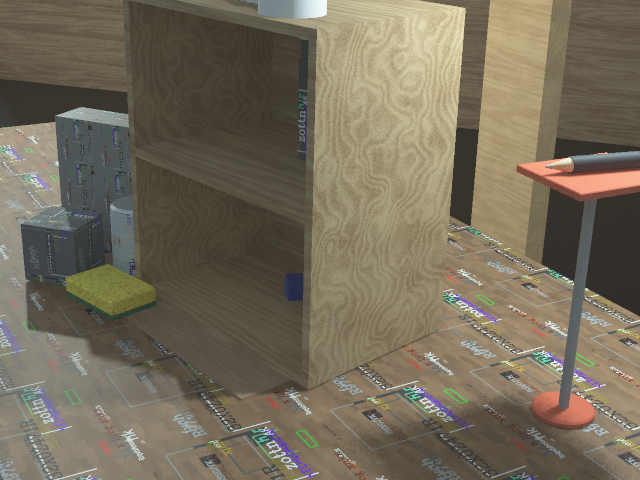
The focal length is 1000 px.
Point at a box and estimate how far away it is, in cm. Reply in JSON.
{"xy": [62, 244], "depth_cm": 137.0}
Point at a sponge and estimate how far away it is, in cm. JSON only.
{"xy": [111, 291], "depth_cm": 131.7}
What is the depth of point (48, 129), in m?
2.14
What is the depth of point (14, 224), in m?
1.61
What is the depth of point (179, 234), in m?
1.39
